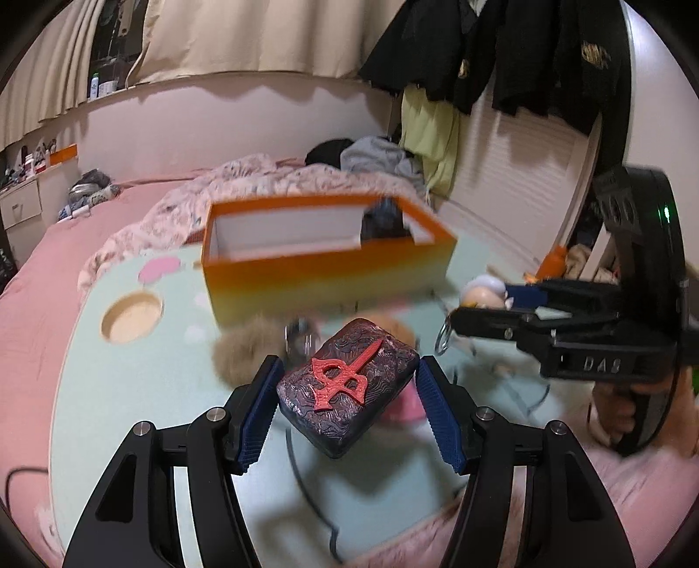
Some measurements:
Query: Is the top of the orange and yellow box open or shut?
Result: It is open.
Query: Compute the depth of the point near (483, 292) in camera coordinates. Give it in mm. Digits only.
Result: 152
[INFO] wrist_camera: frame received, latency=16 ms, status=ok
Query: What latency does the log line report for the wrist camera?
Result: 16 ms
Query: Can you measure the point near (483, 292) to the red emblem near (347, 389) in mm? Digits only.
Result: 107
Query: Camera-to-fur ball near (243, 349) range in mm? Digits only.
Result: 160
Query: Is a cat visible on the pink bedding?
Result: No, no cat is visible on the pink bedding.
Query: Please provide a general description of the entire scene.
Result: A gripper holds a dark, patterned object bearing a red emblem above a pale green table, on which an orange and yellow box and various blurred items rest. A second black gripper is visible on the right, with a hand near its base. Pink bedding, cream curtains and hanging dark garments appear in the background.
